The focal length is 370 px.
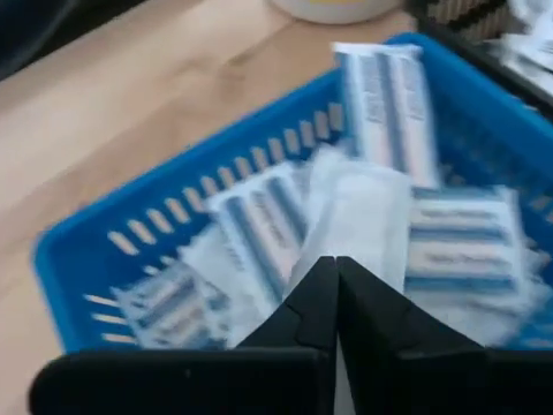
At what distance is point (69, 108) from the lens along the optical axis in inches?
9.37

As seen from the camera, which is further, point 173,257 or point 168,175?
point 173,257

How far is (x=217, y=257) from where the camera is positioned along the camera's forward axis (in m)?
0.14

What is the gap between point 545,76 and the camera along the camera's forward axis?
16.8cm

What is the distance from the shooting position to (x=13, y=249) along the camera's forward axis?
195 mm

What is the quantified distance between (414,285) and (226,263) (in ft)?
0.21

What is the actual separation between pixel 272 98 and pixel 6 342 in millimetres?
175

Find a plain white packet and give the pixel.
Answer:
(361, 219)

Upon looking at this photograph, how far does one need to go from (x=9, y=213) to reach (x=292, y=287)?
0.570 feet

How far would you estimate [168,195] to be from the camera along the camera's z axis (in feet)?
0.46

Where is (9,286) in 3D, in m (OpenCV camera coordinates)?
(-0.124, 0.037, 0.181)

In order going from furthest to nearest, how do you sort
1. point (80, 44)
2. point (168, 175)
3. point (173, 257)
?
1. point (80, 44)
2. point (173, 257)
3. point (168, 175)

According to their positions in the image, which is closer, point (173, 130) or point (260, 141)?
point (260, 141)

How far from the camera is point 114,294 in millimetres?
144

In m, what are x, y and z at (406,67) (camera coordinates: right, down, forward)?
(0.050, -0.054, 0.142)

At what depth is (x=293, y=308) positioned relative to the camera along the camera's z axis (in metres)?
0.07

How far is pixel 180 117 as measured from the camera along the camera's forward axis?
224 millimetres

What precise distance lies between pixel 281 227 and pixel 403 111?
0.213 feet
